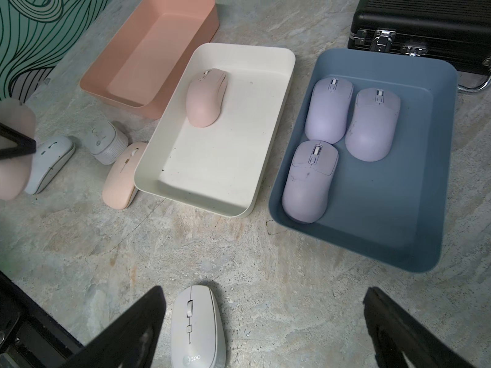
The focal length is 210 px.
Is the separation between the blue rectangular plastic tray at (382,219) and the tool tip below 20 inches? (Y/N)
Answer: Y
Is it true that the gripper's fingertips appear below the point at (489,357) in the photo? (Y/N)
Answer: N
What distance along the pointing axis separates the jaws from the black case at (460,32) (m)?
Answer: 0.266
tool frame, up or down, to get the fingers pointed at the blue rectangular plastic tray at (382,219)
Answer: down
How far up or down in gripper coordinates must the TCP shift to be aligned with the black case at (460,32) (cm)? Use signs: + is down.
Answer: -13.2
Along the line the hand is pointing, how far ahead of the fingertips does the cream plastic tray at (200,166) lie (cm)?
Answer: 25.2
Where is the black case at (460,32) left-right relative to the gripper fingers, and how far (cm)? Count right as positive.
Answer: 26.0
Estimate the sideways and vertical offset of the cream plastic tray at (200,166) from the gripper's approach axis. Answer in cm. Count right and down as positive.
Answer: [-10.2, 4.2]
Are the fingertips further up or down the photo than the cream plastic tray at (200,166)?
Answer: down
